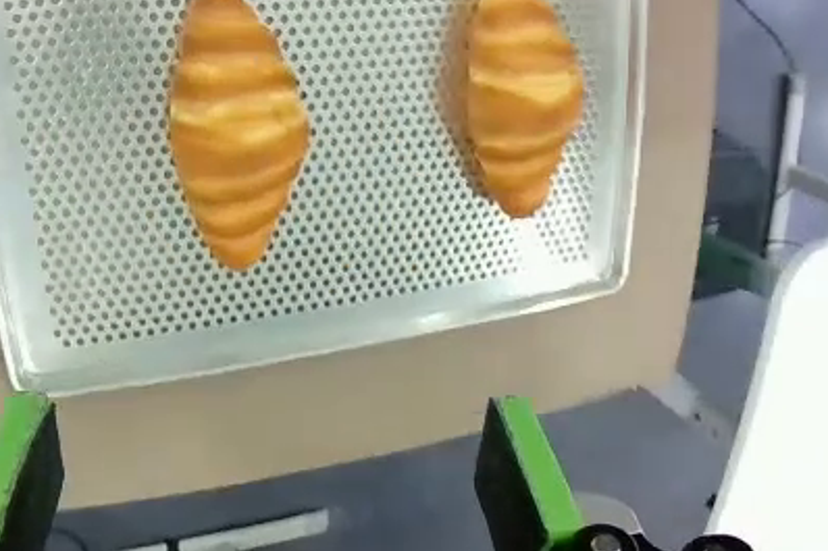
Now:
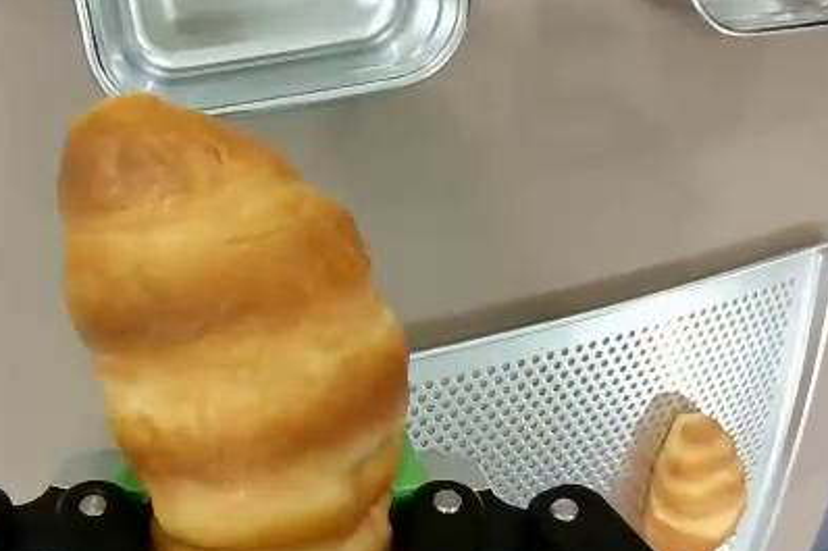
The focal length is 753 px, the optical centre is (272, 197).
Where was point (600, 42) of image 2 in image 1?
out of view
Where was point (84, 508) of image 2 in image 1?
on the gripper
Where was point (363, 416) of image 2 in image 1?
moved
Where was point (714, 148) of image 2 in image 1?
out of view
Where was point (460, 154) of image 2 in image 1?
out of view
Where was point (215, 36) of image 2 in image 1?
out of view
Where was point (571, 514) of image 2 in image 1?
on the gripper
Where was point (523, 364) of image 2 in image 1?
out of view
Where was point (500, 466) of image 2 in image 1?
out of view
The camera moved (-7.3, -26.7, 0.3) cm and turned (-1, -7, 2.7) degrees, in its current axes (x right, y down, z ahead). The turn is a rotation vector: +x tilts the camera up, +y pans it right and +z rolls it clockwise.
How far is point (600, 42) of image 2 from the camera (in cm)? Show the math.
Match in image 1: out of view, so can't triangulate
Estimated depth: about 30.9 cm
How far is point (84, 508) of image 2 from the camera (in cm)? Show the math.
Match in image 1: it moves with the camera, so can't triangulate
Estimated depth: about 10.1 cm
